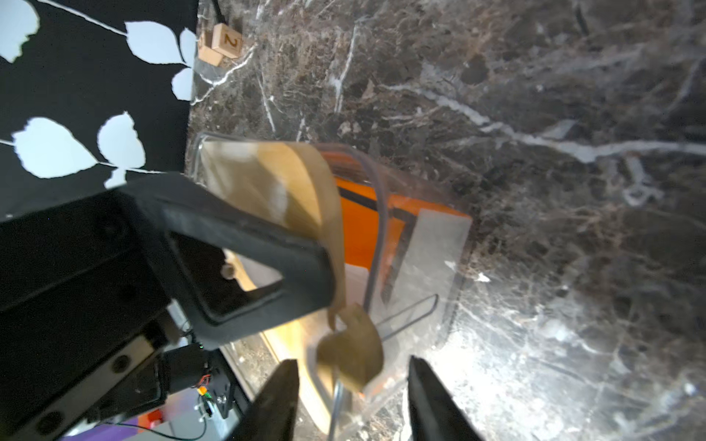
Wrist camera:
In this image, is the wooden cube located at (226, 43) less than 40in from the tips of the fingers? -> Yes
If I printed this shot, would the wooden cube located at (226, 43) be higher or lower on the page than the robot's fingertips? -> Higher
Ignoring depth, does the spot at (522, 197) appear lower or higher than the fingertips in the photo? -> Higher
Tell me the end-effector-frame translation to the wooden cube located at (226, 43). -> Left by 7.2in, up by 5.9in, forward by 14.6in
